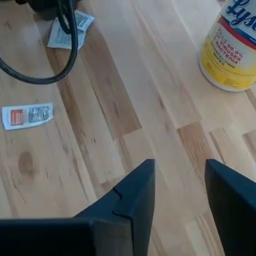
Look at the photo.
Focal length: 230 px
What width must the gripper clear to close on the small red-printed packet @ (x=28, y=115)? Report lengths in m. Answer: The small red-printed packet @ (x=28, y=115): about 0.030 metres.
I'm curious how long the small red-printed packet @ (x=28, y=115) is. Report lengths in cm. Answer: I'd guess 6.4 centimetres.
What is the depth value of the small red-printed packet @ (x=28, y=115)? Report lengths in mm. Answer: I'd estimate 301 millimetres.
